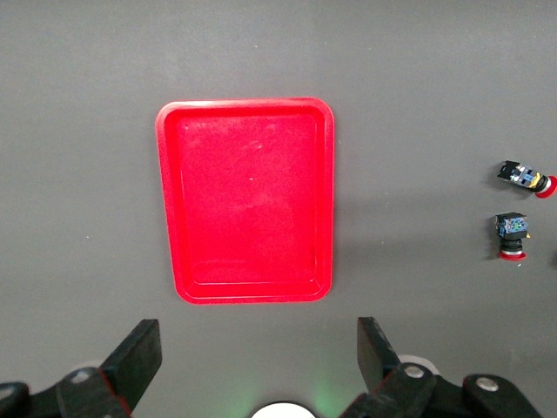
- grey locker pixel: can't see any grey locker
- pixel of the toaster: can't see any toaster
